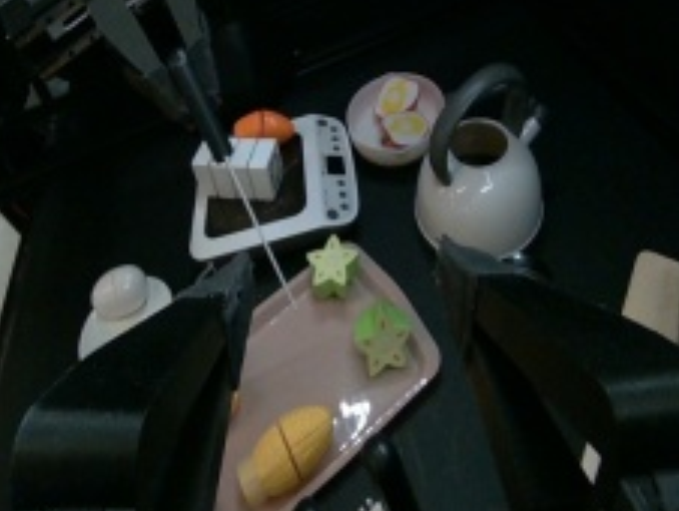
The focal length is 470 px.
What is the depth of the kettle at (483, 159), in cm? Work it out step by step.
Real span ≈ 11.0 cm
Endpoints: (426, 158), (534, 161)
Span in the image = √((534 − 426)² + (161 − 158)²) = 108 px
Distance from the camera = focal length × real span ÷ span in the image = 470 × 11.0 ÷ 108 = 47.9 cm
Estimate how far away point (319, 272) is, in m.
0.484
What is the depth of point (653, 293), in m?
0.422
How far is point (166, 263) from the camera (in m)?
0.577
